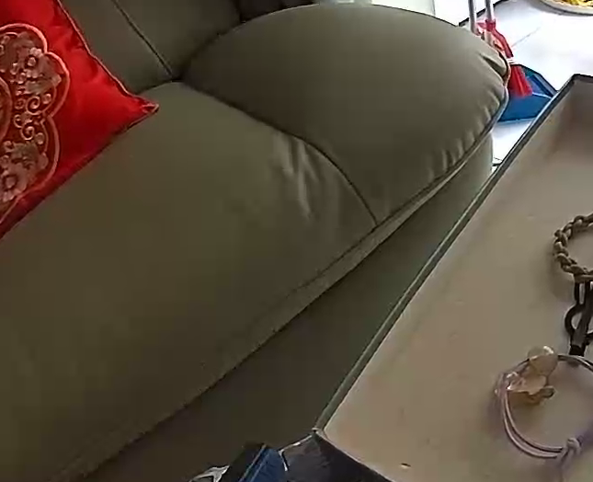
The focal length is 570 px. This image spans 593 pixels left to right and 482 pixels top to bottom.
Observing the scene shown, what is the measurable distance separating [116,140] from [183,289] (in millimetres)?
317

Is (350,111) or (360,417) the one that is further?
(350,111)

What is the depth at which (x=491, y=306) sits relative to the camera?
25.4 cm

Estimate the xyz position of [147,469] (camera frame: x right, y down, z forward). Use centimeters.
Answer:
(-15.2, 20.6, 49.8)

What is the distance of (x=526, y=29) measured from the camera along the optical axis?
1.691 m

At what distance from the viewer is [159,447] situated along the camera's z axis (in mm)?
506

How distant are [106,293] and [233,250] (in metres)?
0.132

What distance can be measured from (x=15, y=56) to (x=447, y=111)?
619mm

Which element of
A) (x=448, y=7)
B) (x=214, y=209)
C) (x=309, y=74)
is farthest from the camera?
(x=448, y=7)

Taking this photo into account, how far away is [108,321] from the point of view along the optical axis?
498 millimetres

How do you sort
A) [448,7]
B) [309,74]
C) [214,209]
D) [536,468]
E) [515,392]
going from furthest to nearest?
[448,7], [309,74], [214,209], [515,392], [536,468]

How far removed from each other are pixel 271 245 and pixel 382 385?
0.293 metres

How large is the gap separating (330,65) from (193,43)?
1.381ft

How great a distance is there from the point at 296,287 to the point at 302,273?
0.047 feet

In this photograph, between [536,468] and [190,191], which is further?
[190,191]

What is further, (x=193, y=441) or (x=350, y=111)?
(x=350, y=111)

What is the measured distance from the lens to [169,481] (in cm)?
49.8

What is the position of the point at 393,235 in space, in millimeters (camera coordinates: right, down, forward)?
(101, -6, 582)

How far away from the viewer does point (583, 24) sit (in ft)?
5.448

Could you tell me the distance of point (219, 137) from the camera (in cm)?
62.0

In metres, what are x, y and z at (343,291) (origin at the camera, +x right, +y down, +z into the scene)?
(0.047, 0.050, 0.565)

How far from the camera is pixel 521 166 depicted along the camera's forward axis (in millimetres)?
299

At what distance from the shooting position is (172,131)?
2.219 feet
